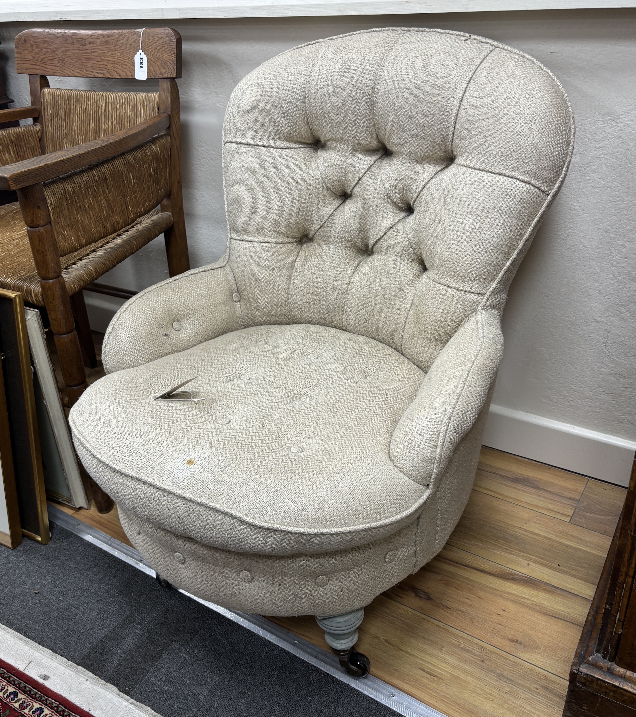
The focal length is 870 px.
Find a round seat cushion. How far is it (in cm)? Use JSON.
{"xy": [259, 442], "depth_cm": 113.6}
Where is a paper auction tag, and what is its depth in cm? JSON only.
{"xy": [140, 61], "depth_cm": 153.0}
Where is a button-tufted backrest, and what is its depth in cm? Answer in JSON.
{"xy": [390, 181], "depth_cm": 131.6}
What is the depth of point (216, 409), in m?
1.198
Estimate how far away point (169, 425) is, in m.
1.161
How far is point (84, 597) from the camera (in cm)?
135.4
